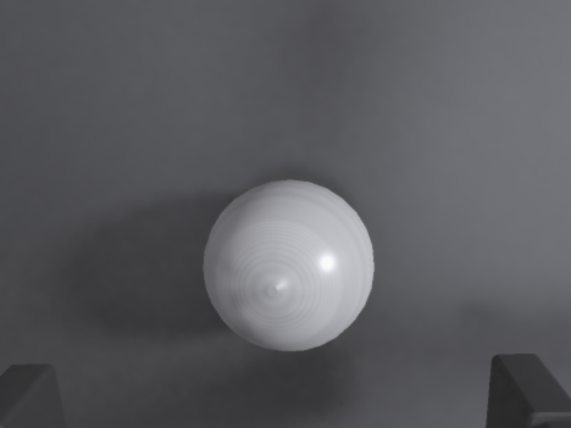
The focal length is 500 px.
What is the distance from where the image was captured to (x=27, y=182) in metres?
0.149

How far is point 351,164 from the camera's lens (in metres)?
0.132

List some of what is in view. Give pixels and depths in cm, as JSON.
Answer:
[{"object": "ball", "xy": [288, 265], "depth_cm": 9.9}]

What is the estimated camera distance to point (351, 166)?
0.132 m

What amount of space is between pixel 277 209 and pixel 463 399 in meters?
0.081

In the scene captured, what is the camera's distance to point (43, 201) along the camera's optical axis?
0.149 metres

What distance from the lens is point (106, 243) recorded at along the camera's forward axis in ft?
0.486

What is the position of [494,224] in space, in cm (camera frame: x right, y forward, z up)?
(5.5, 12.8, -0.3)

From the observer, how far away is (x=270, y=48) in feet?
0.428

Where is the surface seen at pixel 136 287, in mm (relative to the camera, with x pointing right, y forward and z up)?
(-44, 149, -21)

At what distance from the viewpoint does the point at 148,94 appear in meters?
0.138

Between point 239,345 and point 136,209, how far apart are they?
0.162ft

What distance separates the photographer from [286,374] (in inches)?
5.72

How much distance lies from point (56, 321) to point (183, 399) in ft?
0.149
